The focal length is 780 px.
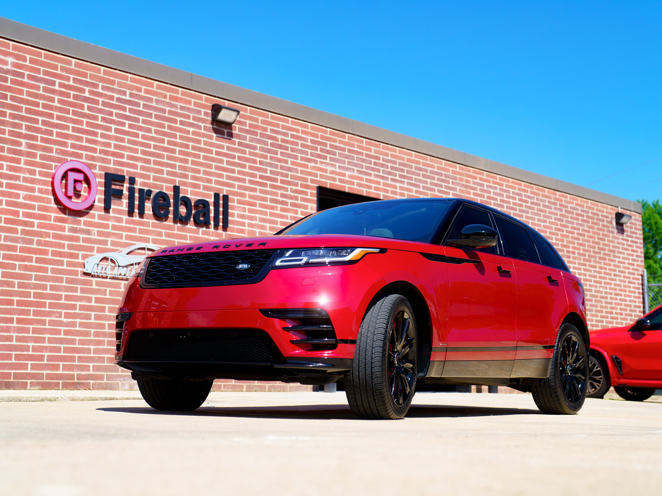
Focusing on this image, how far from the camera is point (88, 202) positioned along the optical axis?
11267 mm

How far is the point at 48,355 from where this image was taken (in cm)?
1067

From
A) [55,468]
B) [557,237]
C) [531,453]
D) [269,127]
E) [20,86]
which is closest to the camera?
[55,468]

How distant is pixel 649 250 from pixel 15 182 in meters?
71.4

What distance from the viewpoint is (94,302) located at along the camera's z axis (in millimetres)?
11236

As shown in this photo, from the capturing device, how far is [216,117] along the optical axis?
42.5 feet

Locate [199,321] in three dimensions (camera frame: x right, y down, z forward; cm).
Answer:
(-88, 49, 522)

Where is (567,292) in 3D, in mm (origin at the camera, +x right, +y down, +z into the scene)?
(2355, 443, 7789)

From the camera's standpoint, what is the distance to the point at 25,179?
1073cm

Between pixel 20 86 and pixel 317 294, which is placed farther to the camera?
pixel 20 86

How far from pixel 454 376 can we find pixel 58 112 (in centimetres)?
769

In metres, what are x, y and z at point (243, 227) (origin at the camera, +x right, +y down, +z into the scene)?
(-1.48, -0.34, 13.17)

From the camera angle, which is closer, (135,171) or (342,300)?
(342,300)

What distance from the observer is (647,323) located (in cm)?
1281

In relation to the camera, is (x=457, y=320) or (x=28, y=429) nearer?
(x=28, y=429)

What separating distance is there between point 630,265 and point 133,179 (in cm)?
1494

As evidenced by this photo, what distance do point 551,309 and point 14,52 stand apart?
8.06m

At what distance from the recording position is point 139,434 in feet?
11.8

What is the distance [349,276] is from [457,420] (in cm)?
152

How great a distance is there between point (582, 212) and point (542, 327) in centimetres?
1423

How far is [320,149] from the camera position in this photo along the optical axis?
14.5m

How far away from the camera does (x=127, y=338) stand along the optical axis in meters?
5.66

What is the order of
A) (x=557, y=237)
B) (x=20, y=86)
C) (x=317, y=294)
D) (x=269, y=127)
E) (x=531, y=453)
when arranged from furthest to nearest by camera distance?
(x=557, y=237) > (x=269, y=127) > (x=20, y=86) > (x=317, y=294) > (x=531, y=453)
